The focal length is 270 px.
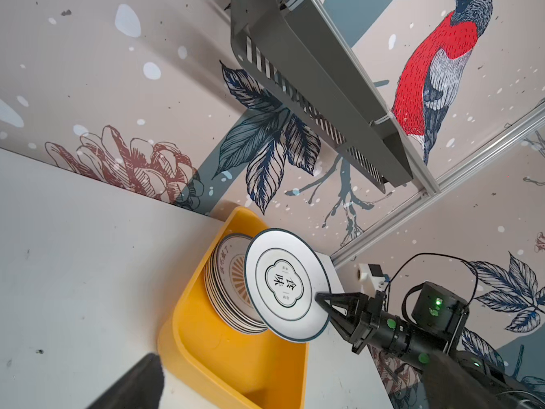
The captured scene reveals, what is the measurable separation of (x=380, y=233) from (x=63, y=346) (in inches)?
34.48

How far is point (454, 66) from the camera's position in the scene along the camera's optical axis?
1.812 ft

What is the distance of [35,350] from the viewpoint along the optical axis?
0.308 m

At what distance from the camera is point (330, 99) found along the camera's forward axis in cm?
31.4

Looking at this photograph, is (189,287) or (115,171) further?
(115,171)

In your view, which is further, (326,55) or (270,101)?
(270,101)

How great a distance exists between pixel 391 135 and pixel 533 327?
1.822 ft

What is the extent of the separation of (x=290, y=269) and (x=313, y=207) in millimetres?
322

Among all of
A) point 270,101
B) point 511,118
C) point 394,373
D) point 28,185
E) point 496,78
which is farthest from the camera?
point 394,373

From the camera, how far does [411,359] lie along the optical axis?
16.20 inches

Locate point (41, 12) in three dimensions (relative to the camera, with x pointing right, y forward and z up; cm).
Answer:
(-26.0, 33.4, 20.3)

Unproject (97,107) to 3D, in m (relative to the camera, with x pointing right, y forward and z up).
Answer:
(-0.255, 0.425, 0.133)

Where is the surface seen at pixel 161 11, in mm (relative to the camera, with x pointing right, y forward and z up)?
(-140, 364, 229)

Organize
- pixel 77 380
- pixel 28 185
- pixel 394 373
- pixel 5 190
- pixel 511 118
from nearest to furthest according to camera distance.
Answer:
pixel 77 380 < pixel 5 190 < pixel 28 185 < pixel 511 118 < pixel 394 373

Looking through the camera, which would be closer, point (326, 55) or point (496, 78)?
point (326, 55)

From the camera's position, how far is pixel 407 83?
55.4 cm

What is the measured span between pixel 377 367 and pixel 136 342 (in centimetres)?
75.6

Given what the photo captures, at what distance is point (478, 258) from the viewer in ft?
2.360

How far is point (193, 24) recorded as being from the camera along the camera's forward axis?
0.383m

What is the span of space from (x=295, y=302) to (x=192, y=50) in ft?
1.298

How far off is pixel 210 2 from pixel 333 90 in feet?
0.681

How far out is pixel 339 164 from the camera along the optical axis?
2.227 feet

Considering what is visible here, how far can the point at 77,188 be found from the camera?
0.451 m
